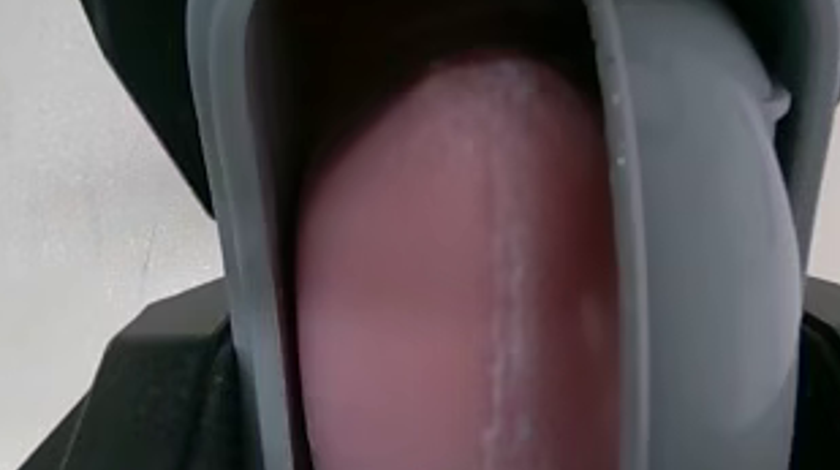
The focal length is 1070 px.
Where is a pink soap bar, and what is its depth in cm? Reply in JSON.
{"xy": [455, 248], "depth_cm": 6.0}
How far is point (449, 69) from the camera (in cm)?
6.2
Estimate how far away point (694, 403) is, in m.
0.059
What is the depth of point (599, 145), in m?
0.060
